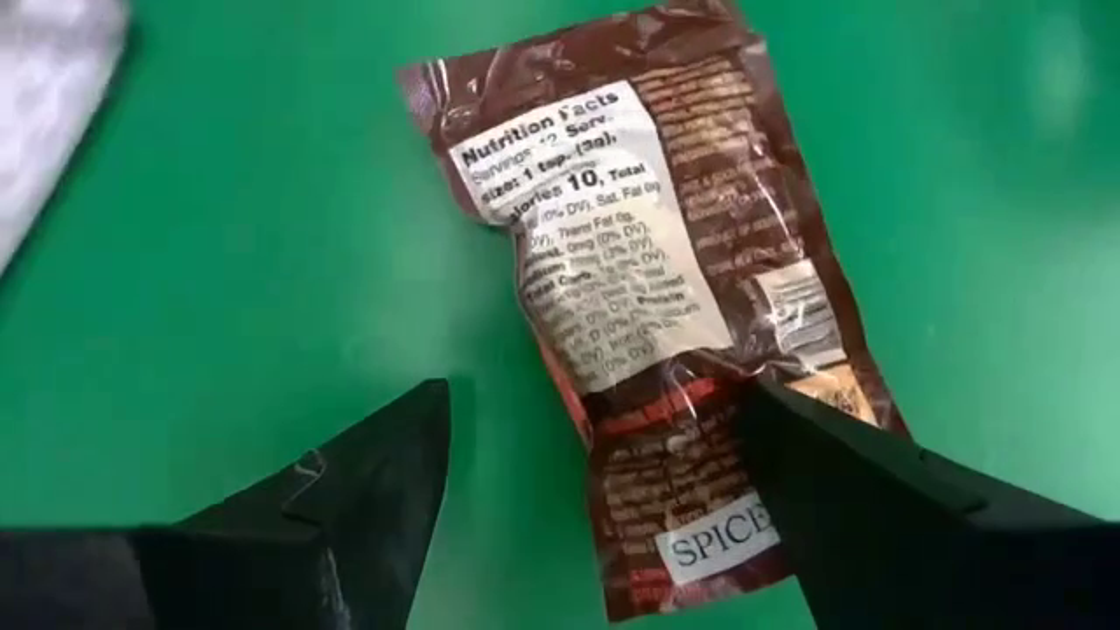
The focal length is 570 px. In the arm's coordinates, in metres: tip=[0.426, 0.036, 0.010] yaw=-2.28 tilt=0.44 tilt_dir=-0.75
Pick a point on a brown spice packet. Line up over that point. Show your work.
Brown spice packet: pixel (657, 300)
Going straight down, the gripper lands at: (611, 407)
Gap right in the image ~ 0.009 m
Gap up in the image ~ 0.019 m
Image right, in the arm's axes = (cos(yaw), sin(yaw)) = (cos(-2.28), sin(-2.28)) = (-0.651, -0.759)
Image up, in the arm's axes = (-sin(yaw), cos(yaw)) = (0.759, -0.651)
Move = gap right * image right + gap up * image up = 0.009 * (-0.651, -0.759) + 0.019 * (0.759, -0.651) = (0.009, -0.019) m
Goal = tip + move = (0.426, 0.036) + (0.009, -0.019) = (0.435, 0.017) m
Distance to move = sqrt(0.009**2 + (-0.019)**2) = 0.021 m
Lined up before moving (within 0.02 m)? 0.021 >= 0.02, so no
